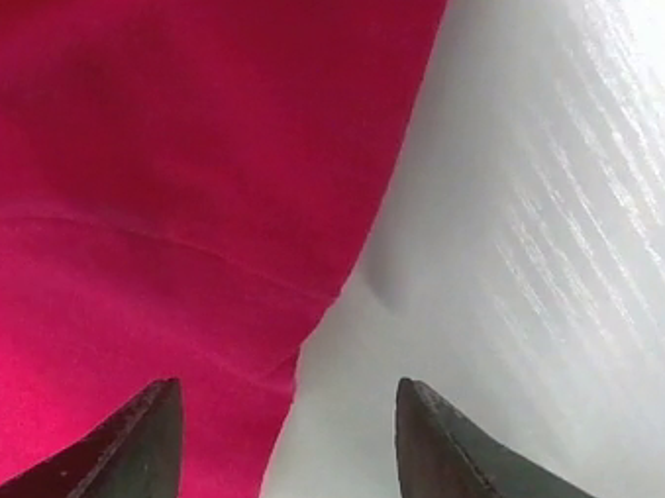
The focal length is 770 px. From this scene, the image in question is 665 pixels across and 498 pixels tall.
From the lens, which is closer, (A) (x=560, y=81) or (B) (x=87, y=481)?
(B) (x=87, y=481)

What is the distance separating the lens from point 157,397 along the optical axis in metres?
0.129

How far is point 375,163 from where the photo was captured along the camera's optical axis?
0.153m

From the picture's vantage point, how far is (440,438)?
10.9 cm

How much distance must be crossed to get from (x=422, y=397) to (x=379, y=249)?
4.0 cm

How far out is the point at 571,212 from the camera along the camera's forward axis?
0.483 ft

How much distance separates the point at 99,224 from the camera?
0.173 metres

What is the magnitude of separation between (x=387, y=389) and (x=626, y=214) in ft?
0.211

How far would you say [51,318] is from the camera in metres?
0.190

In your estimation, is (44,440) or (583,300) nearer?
(583,300)

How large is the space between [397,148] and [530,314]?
4.3cm

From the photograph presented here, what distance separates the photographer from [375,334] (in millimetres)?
170

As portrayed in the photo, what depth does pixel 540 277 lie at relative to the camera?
15.4 centimetres

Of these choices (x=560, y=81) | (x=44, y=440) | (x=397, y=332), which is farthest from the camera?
(x=44, y=440)

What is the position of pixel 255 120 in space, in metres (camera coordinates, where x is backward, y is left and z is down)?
(-0.155, 0.015, -0.026)

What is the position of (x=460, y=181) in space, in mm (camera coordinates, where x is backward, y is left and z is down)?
(-150, -24, -13)

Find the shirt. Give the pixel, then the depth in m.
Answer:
(10, 132), 0.169 m

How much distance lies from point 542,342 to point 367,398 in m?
0.042
